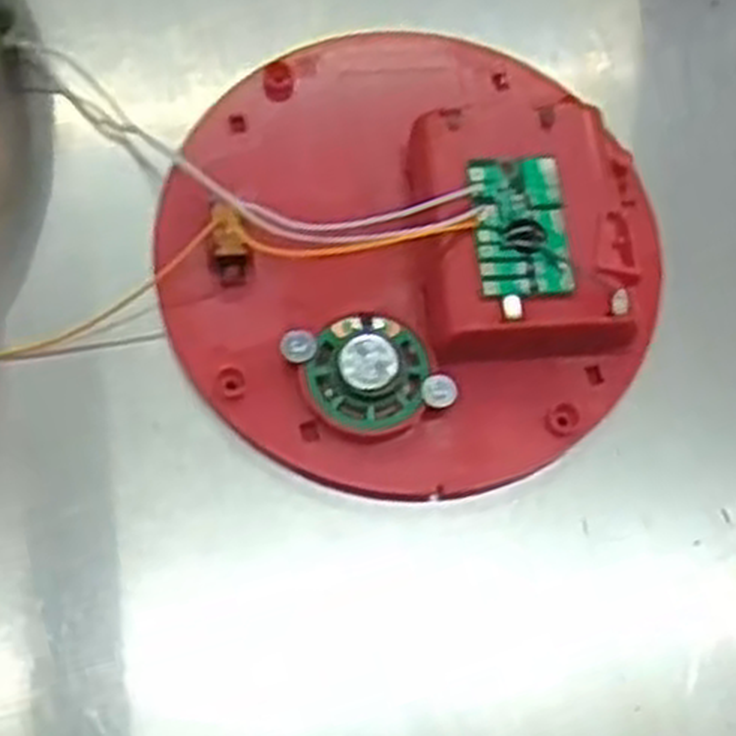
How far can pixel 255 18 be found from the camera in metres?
0.304

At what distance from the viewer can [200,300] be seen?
0.261 meters

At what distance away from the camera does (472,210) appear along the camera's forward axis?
25.6 cm

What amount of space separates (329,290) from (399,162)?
0.041 meters

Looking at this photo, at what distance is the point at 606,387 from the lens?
0.260 meters

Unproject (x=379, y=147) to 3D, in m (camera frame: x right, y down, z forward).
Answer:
(0.003, -0.056, 0.283)

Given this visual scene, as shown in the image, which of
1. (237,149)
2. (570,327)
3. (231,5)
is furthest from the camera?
(231,5)

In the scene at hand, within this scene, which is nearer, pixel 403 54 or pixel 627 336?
pixel 627 336

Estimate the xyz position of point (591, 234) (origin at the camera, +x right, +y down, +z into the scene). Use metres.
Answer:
(0.052, -0.030, 0.257)

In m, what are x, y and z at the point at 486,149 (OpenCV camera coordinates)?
(0.028, -0.051, 0.263)

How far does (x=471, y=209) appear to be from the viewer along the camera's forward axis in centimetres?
25.7

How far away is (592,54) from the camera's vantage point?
0.304 metres

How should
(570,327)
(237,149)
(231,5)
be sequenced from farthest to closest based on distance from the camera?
1. (231,5)
2. (237,149)
3. (570,327)

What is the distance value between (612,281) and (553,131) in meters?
0.042

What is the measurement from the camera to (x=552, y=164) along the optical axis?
0.261 m

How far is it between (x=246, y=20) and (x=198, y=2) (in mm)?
14

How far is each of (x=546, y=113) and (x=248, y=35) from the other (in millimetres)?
86

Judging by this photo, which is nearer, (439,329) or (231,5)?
(439,329)

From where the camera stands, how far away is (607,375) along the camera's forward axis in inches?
10.32

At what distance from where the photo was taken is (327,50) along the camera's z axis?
292 millimetres

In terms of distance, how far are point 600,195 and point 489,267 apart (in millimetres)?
35

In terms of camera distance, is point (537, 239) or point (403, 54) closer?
point (537, 239)

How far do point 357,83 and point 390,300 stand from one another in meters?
0.063
